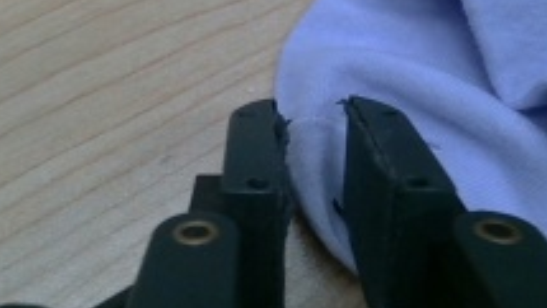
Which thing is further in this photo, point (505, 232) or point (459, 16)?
point (459, 16)

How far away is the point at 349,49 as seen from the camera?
4.15 inches

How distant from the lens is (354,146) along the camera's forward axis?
8.8 cm

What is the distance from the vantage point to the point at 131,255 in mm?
107

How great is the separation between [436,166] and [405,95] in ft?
0.087

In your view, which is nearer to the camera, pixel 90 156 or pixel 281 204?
pixel 281 204

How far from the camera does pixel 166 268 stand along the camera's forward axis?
64 mm

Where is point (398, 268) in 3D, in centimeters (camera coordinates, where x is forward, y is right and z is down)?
(7.6, 1.7, 1.5)

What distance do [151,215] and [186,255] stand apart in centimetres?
4.6

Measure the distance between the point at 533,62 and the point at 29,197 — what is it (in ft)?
0.329

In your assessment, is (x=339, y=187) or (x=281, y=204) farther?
(x=339, y=187)

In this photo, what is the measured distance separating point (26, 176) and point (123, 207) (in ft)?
0.070

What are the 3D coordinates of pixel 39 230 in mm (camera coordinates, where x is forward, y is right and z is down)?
(108, -46, 15)

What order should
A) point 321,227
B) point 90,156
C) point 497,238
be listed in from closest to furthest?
point 497,238
point 321,227
point 90,156

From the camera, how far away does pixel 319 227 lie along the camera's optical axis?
9.4 cm

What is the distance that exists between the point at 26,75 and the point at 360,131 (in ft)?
0.257

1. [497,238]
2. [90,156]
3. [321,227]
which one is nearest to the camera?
[497,238]

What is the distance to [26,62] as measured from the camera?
0.122 m

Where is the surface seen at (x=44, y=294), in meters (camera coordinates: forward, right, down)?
(0.104, -0.043, 0.026)

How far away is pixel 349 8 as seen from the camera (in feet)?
0.380

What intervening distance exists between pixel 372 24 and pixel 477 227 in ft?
0.184

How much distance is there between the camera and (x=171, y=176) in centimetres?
11.4

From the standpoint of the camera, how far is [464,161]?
98 millimetres
